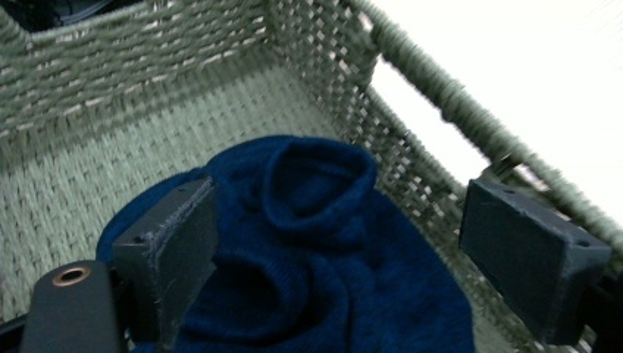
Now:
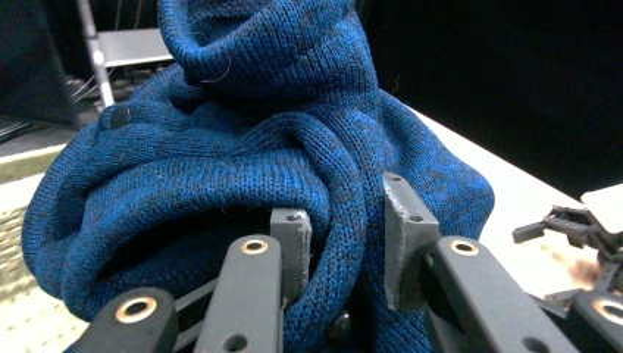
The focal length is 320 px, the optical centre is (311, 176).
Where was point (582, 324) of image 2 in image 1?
on the gripper
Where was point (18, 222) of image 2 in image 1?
[98, 47]
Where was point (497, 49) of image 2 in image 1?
out of view
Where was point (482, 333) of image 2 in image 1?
on the gripper
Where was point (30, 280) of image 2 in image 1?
[125, 117]
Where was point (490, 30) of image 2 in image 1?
out of view
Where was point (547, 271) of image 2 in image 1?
out of view
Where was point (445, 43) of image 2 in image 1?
out of view
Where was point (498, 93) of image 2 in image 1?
out of view
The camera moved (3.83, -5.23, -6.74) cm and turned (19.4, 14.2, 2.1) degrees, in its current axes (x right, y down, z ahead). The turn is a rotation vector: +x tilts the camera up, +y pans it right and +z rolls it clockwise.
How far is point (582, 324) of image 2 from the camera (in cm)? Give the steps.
In image 1: it moves with the camera, so can't triangulate
Depth ≈ 5.6 cm
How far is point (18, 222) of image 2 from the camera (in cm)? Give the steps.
In image 1: (98, 47)
Lens distortion: small
Corrected for the turn = (98, 47) rotated by (-19.4, -14.2, -2.1) degrees = (-20, 158)
Parallax in y = 158 − 222 = -64 px
Pixels from centre = 158 − 176 = -18 px
Depth = (focal length × move down − pixels from centre × move ahead) ÷ parallax = (320 × (-5.23) − (-18) × (-6.74)) ÷ (-64) = (-1673.6 − 121.32) ÷ (-64) = -1794.92 ÷ (-64) = 28.0 cm
